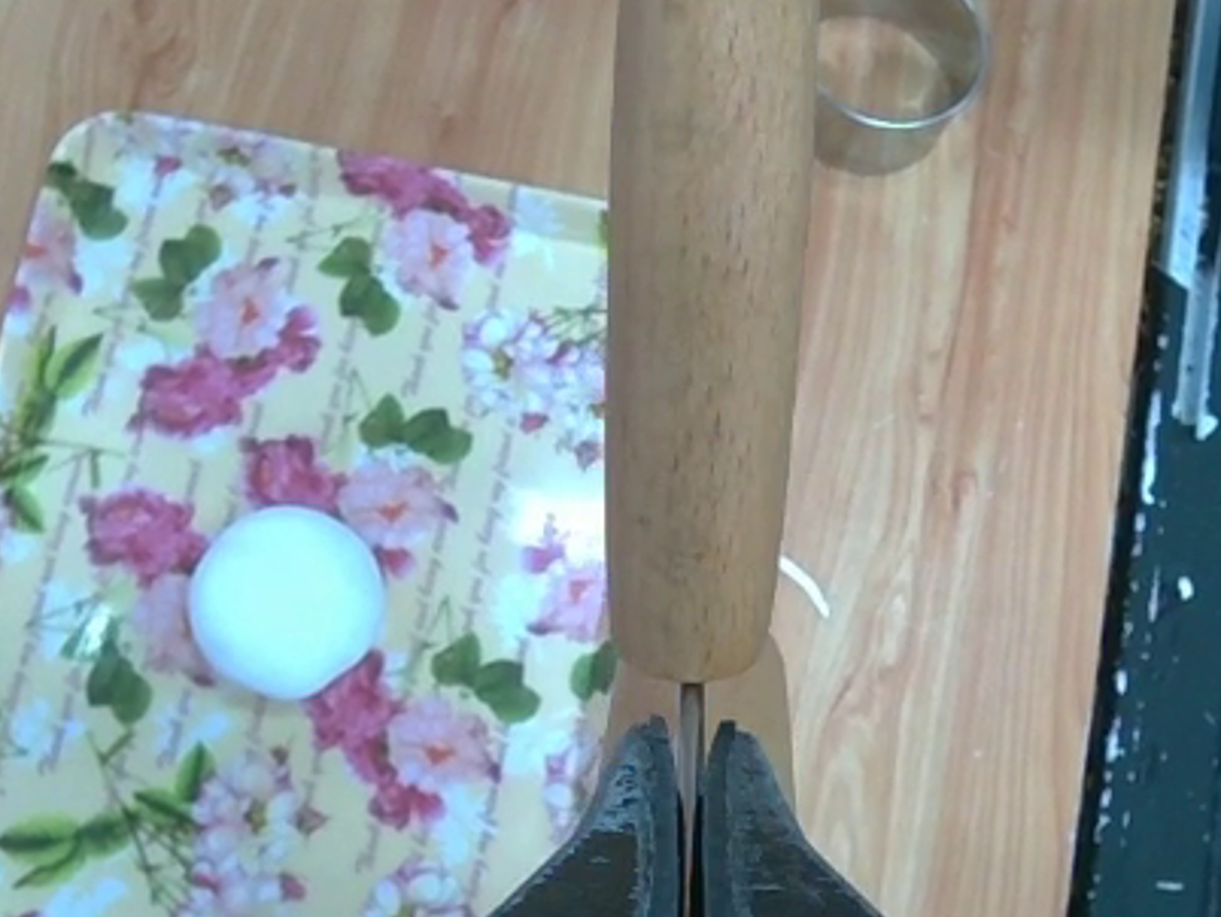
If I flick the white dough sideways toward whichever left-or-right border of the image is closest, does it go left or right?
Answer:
left
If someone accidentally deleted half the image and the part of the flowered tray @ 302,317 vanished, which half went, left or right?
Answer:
left
